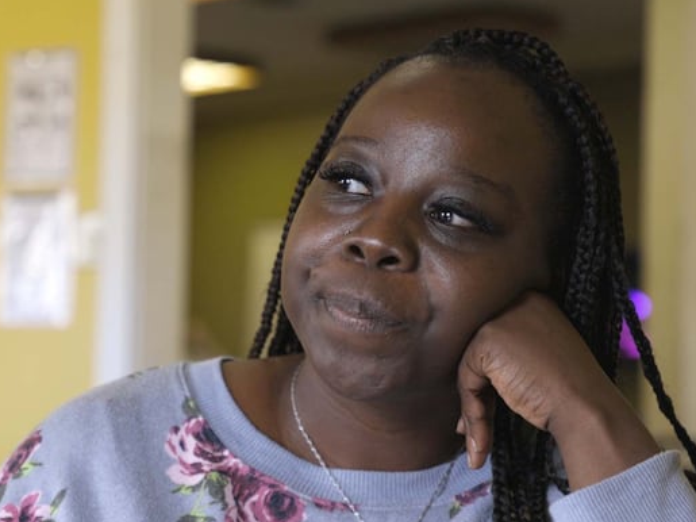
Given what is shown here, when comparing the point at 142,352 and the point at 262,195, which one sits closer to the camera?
the point at 142,352

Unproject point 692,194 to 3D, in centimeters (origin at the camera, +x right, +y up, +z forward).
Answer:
(99, 19, 338)

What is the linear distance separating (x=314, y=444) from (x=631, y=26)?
5581 millimetres

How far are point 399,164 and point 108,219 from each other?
185 centimetres

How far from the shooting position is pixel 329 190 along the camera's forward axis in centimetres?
117

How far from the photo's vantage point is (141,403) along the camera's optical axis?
3.97 ft

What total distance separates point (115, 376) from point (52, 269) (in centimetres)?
35

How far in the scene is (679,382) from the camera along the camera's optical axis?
3411 mm

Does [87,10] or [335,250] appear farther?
[87,10]

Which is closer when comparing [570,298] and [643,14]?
[570,298]

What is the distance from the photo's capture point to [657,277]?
11.4 feet

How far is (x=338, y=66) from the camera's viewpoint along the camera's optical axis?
24.6 feet

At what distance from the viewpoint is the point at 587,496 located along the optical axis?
111 cm

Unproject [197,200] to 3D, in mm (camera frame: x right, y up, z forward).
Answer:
(-1221, 489, 9545)

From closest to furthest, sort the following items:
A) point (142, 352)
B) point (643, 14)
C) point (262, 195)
point (142, 352) → point (643, 14) → point (262, 195)

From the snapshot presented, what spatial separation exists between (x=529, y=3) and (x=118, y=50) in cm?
347

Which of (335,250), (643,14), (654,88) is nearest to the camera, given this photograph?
(335,250)

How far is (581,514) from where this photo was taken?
1103 mm

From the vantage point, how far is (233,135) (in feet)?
30.5

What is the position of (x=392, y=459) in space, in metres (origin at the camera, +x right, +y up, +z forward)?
(0.05, -0.20, 1.21)

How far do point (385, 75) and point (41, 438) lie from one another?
0.51 m

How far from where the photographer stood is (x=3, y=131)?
309cm

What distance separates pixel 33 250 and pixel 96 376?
0.39m
